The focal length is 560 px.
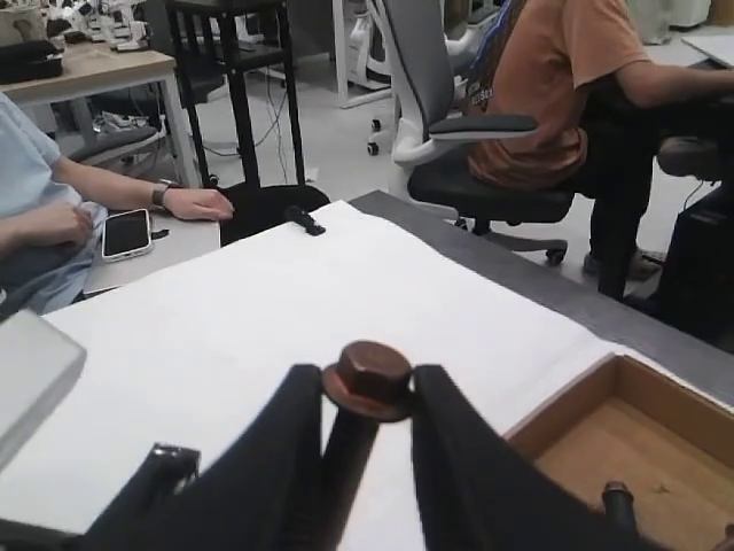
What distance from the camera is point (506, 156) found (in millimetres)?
1492

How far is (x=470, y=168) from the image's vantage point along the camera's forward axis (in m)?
1.618

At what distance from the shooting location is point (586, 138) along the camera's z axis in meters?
1.513

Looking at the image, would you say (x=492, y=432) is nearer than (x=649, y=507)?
Yes

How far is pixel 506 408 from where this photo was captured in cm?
47.9

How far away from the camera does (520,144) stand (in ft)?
4.774

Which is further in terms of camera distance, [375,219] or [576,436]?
[375,219]

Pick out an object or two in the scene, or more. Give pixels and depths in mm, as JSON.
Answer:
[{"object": "rust-brown bolt", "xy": [367, 374], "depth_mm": 111}]

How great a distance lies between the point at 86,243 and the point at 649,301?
146.4cm

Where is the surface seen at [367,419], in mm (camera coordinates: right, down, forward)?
(0, 33, 109)

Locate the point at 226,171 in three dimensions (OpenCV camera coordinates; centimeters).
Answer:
(-66.4, -37.2, 265.7)

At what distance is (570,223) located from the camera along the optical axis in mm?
2211

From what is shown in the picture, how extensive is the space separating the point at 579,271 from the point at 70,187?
1.564 meters

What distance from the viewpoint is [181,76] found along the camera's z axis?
7.085 feet

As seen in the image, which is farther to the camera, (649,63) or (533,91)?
(533,91)

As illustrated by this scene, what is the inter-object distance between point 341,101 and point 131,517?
3.505 m

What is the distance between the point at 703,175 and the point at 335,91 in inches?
109.56

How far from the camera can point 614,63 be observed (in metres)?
1.195
